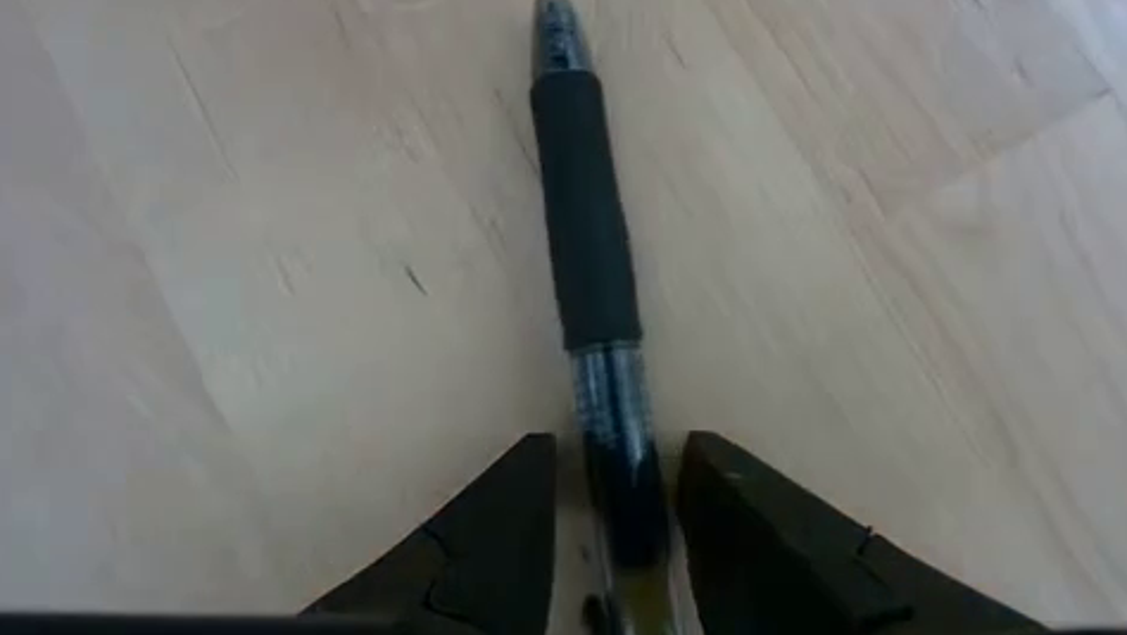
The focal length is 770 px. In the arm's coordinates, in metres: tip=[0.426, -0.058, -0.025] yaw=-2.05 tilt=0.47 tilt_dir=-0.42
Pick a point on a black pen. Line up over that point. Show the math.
Black pen: at (588, 231)
Spot straight below the gripper: (622, 467)
Error right in the image: about -0.004 m
Error up in the image: about 0.028 m
Image right, in the arm's axes = (cos(yaw), sin(yaw)) = (cos(-2.05), sin(-2.05)) = (-0.461, -0.887)
Image up, in the arm's axes = (-sin(yaw), cos(yaw)) = (0.887, -0.461)
Move = error right * image right + error up * image up = -0.004 * (-0.461, -0.887) + 0.028 * (0.887, -0.461) = (0.027, -0.009) m
New position = tip + move = (0.426, -0.058) + (0.027, -0.009) = (0.453, -0.067) m
Distance to move = sqrt(0.027^2 + (-0.009)^2) = 0.028 m
Lined up before the move (within 0.02 m)? 0.028 >= 0.02, so no
